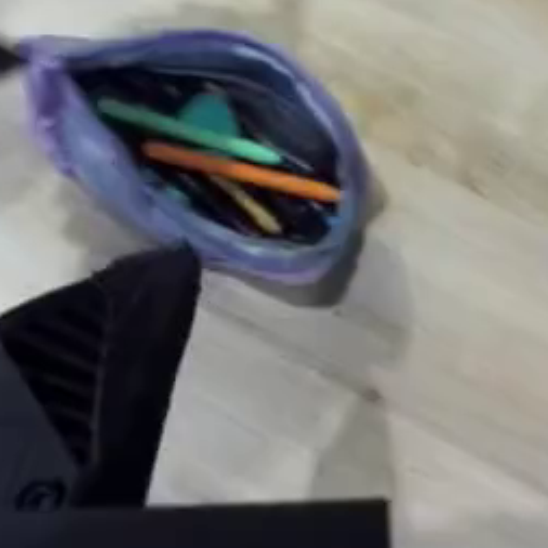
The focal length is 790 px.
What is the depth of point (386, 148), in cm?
49.0
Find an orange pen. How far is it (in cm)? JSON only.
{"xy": [161, 152], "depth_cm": 44.4}
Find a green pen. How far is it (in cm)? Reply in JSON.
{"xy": [122, 111], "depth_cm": 45.2}
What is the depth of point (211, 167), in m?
0.441
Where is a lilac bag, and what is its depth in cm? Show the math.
Position in the image: (85, 150)
Opposite edges: (28, 98), (367, 188)
Size in pixels = sqrt((367 - 28)^2 + (188 - 98)^2) = 351 px
Physical size: about 17.8 cm
Distance = focal length * physical size / size in pixels = 790 * 17.8 / 351 = 40.1 cm
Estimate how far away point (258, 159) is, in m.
0.436
